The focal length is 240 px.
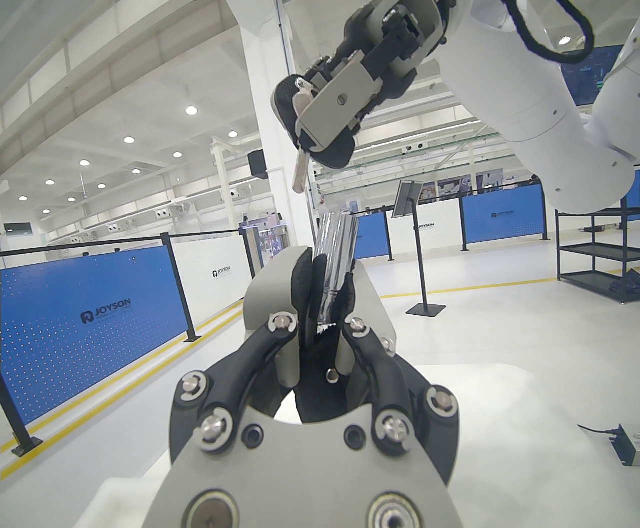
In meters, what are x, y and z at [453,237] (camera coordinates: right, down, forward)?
(2.880, -0.606, 4.610)

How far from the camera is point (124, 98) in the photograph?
4.848 m

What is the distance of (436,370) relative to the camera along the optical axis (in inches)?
18.03

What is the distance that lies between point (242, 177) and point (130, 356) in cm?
474.6

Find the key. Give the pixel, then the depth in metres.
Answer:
(300,172), 0.137 metres

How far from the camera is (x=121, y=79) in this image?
4724 mm

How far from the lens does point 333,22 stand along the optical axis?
4.255 metres

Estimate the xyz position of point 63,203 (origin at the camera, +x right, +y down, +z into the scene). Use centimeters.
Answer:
(-597.5, -158.8, 550.9)

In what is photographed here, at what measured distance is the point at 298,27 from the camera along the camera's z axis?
14.093 feet

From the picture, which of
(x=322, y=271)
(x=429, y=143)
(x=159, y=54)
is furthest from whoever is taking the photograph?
(x=429, y=143)

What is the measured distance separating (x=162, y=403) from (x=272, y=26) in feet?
18.355

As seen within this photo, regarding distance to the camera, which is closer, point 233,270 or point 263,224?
point 233,270

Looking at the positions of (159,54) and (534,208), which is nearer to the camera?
(534,208)

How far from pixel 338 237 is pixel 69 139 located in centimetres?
807.1

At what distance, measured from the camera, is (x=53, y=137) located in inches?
204.89

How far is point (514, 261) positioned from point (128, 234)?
7.556 m

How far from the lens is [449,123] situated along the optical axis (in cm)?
536.1

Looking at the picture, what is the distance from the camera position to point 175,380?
1.871m

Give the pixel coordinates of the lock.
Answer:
(335,267)
